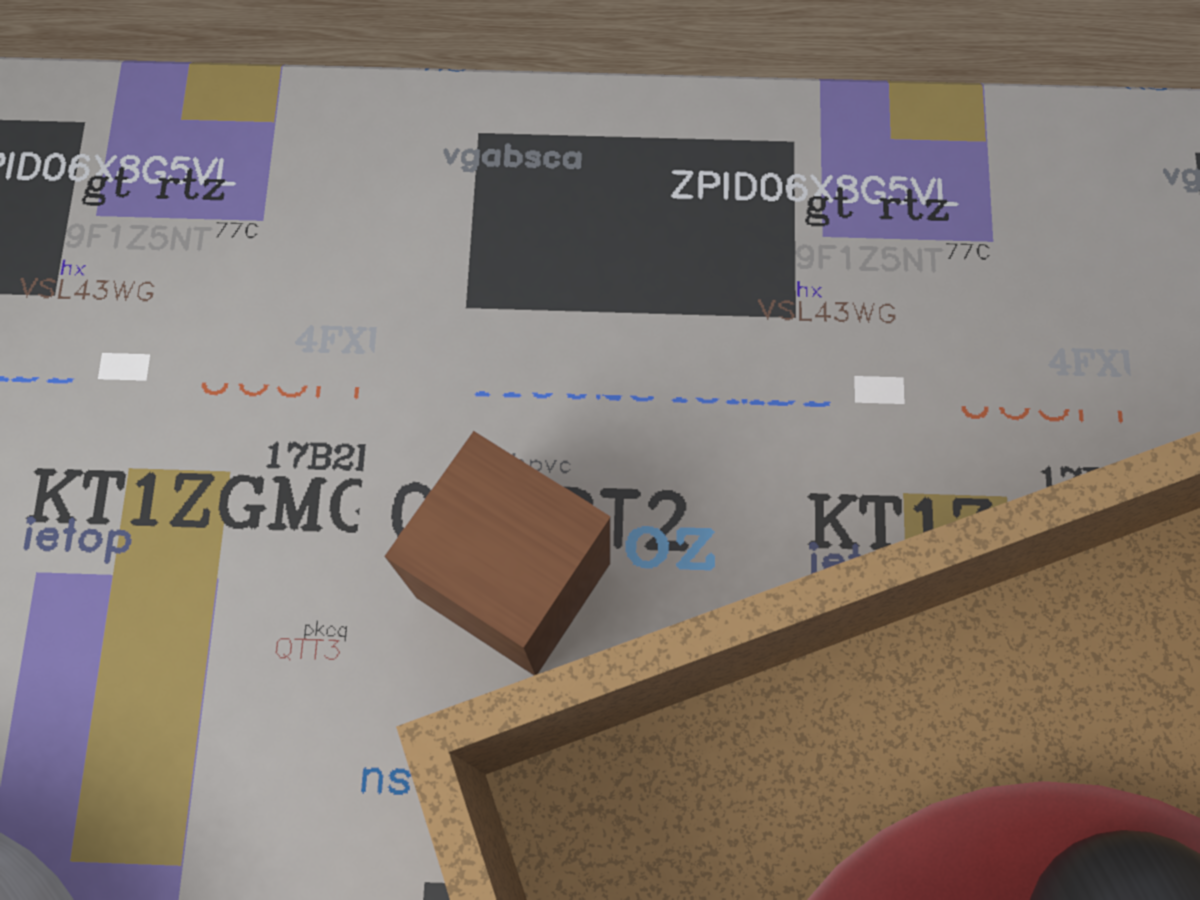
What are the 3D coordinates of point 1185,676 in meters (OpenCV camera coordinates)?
(0.138, 0.053, 0.304)

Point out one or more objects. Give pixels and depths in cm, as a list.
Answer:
- block (503,552): 27.0 cm

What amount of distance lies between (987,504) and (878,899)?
0.329 feet

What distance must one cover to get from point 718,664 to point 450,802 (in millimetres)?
60

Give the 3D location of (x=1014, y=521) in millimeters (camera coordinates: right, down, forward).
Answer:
(77, 13, 242)

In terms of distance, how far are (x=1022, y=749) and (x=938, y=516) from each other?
58 mm

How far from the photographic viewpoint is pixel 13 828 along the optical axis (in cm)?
29.9

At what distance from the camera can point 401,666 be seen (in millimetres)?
309

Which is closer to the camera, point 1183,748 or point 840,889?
point 840,889

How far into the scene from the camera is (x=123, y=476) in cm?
32.4

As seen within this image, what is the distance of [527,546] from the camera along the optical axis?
27.0 centimetres

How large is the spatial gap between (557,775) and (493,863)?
0.192ft

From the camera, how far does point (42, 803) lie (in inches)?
11.83

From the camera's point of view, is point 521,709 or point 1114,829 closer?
point 521,709

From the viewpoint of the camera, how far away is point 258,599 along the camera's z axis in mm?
314

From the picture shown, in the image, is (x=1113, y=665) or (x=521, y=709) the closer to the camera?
(x=521, y=709)

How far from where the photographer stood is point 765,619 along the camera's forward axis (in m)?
0.237

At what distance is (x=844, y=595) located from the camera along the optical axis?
238 mm
